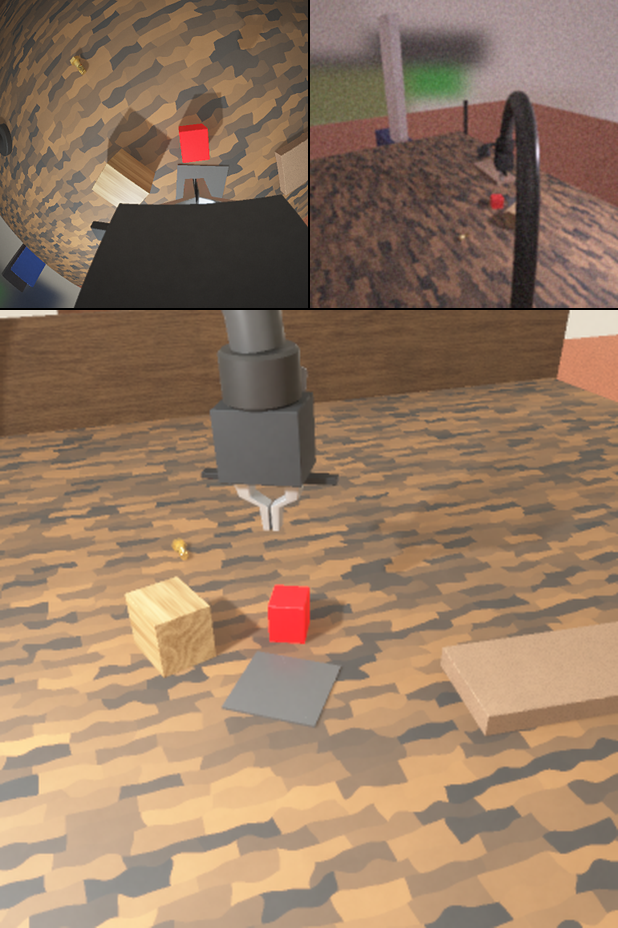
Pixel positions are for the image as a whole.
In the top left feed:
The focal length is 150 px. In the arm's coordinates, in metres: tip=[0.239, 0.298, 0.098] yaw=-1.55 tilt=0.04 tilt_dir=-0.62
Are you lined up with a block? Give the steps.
Block: pixel (194, 143)
Spot straight below the gripper: (187, 152)
Offset right in the image ≈ 0.009 m
Offset up in the image ≈ 0.013 m
Image right, in the arm's axes = (cos(yaw), sin(yaw)) = (cos(-1.55), sin(-1.55)) = (0.021, -1.000)
Image up, in the arm's axes = (-sin(yaw), cos(yaw)) = (1.000, 0.021)
Move = offset right × image right + offset up × image up = 0.009 × (0.021, -1.000) + 0.013 × (1.000, 0.021) = (0.013, -0.009) m
Target = tip + move = (0.239, 0.298) + (0.013, -0.009) = (0.252, 0.289) m
Distance to move = √(0.013² + (-0.009)²) = 0.016 m
Lined up (within 0.02 m)? 0.016 < 0.02, so yes
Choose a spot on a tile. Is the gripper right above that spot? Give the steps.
Tile: pixel (206, 171)
Spot straight below the gripper: (187, 152)
Offset right in the image ≈ 0.034 m
Offset up in the image ≈ -0.050 m
Image right, in the arm's axes = (cos(yaw), sin(yaw)) = (cos(-1.55), sin(-1.55)) = (0.021, -1.000)
Image up, in the arm's axes = (-sin(yaw), cos(yaw)) = (1.000, 0.021)
Move = offset right × image right + offset up × image up = 0.034 × (0.021, -1.000) + (-0.050) × (1.000, 0.021) = (-0.049, -0.035) m
Target = tip + move = (0.239, 0.298) + (-0.049, -0.035) = (0.190, 0.263) m
Distance to move = √((-0.049)² + (-0.035)²) = 0.060 m
Lined up (within 0.02 m)? 0.060 ≥ 0.02, so no
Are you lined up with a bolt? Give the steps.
Bolt: pixel (79, 64)
Spot straight below the gripper: (187, 152)
Offset right in the image ≈ -0.161 m
Offset up in the image ≈ 0.144 m
Image right, in the arm's axes = (cos(yaw), sin(yaw)) = (cos(-1.55), sin(-1.55)) = (0.021, -1.000)
Image up, in the arm's axes = (-sin(yaw), cos(yaw)) = (1.000, 0.021)
Move = offset right × image right + offset up × image up = -0.161 × (0.021, -1.000) + 0.144 × (1.000, 0.021) = (0.141, 0.164) m
Target = tip + move = (0.239, 0.298) + (0.141, 0.164) = (0.380, 0.462) m
Distance to move = √(0.141² + 0.164²) = 0.216 m
Lined up (within 0.02 m)? 0.216 ≥ 0.02, so no
